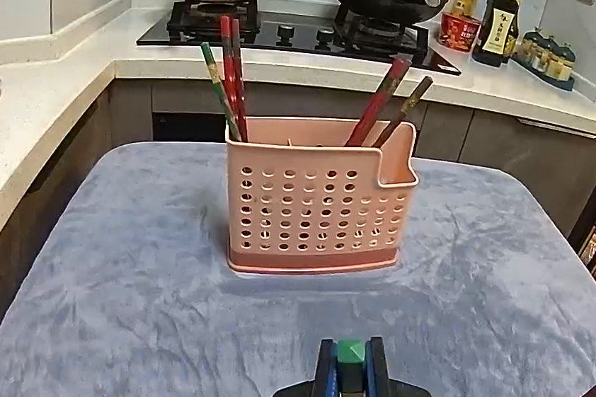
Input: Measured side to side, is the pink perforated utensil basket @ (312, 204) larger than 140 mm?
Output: yes
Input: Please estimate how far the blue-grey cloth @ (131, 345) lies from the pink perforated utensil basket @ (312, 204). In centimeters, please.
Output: 21.1 cm
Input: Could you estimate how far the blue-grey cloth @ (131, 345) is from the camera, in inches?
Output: 13.4 in
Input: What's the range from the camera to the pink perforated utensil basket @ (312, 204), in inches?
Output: 15.9 in
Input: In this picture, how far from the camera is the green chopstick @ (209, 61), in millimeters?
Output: 347 mm
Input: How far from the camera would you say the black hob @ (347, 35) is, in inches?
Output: 40.2 in
